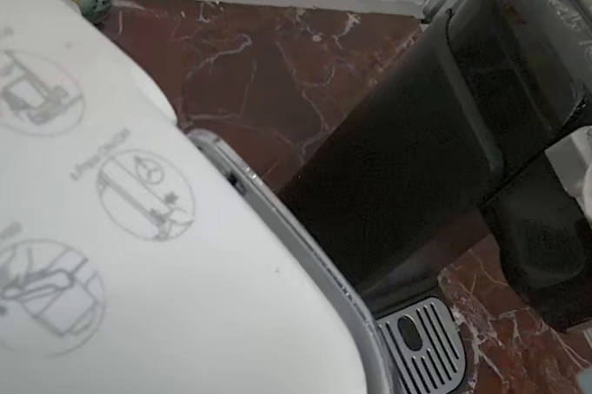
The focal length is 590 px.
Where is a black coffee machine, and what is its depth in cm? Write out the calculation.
Location: (462, 152)
Opposite edges: (412, 50), (580, 324)
Size in pixels = √((580 − 412)² + (324 − 50)²) = 321 px
Actual size ≈ 17.3 cm
Depth = focal length × actual size / size in pixels = 590 × 17.3 / 321 = 31.8 cm
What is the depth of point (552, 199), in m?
0.299
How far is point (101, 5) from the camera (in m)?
0.432
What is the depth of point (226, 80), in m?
0.498
